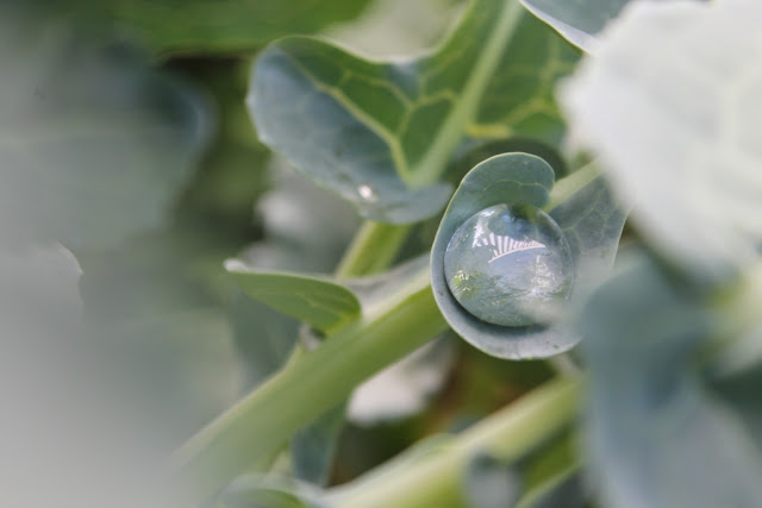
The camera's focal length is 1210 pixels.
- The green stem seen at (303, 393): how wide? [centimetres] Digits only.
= 0.3
